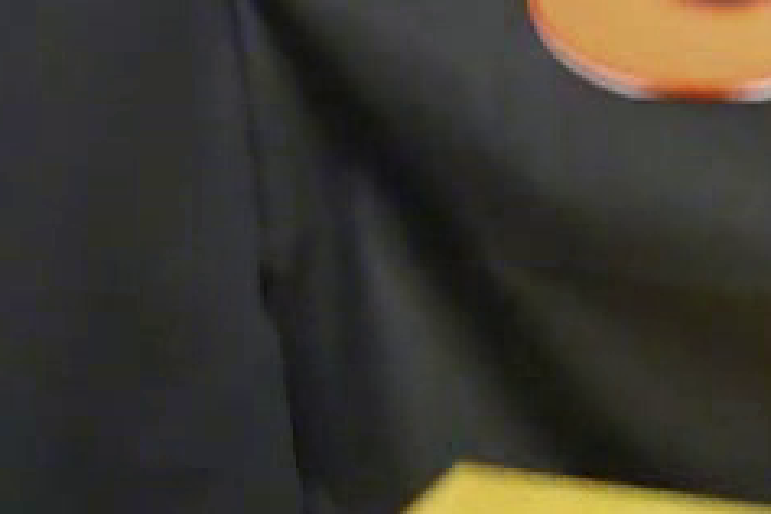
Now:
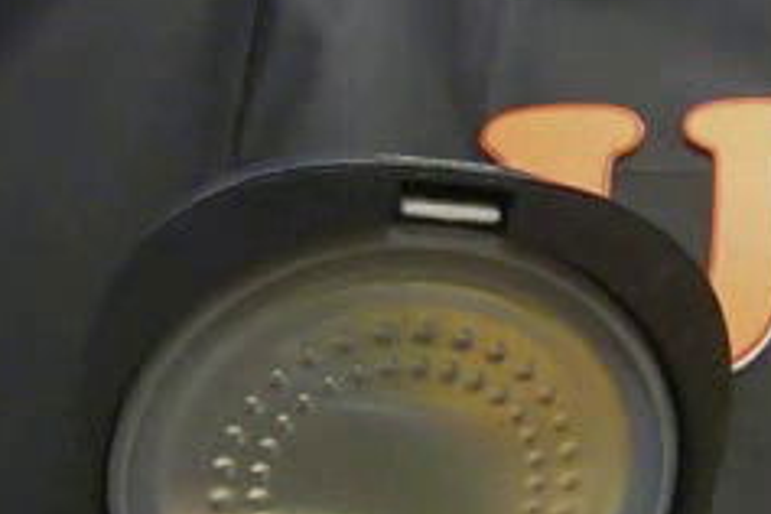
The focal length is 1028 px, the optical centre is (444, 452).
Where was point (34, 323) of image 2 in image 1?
[33, 103]
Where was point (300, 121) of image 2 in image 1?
out of view
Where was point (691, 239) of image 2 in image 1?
out of view
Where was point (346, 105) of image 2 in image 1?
out of view
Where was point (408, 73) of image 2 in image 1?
out of view
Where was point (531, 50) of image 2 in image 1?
out of view
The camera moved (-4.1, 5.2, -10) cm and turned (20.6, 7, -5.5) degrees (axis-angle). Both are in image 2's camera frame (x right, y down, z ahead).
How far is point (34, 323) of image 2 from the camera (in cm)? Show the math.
In image 1: (33, 103)
Lens distortion: too large to triangulate
Depth by eye: about 91.7 cm
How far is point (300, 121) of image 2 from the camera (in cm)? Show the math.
In image 1: out of view, so can't triangulate
Depth by eye: about 103.4 cm
